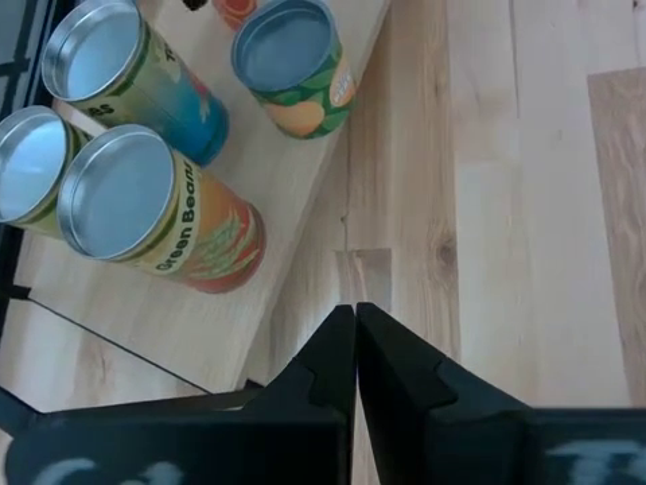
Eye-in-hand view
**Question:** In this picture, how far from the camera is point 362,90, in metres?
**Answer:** About 0.34 m.

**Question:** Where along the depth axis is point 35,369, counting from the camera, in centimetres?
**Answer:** About 37 cm.

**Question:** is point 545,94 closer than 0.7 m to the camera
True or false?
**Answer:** True.

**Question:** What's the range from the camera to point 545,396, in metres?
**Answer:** About 0.25 m.

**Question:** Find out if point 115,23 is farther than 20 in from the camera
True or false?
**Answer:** False.

